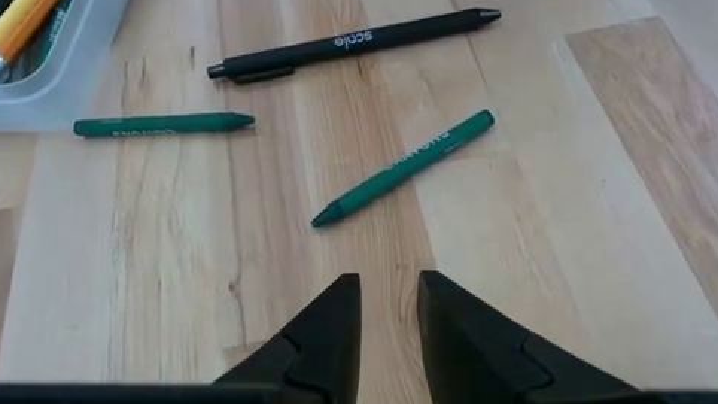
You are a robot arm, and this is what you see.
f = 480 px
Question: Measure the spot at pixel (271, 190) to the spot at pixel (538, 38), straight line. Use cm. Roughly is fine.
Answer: 15 centimetres.

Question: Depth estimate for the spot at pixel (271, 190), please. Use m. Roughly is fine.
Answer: 0.21 metres.

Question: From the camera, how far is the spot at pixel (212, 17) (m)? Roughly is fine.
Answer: 0.26 metres.

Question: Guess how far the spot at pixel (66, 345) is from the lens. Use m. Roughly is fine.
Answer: 0.18 metres.

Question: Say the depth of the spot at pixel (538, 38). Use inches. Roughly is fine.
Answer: 9 inches.

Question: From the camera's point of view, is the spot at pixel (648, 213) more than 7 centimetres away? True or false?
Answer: True.

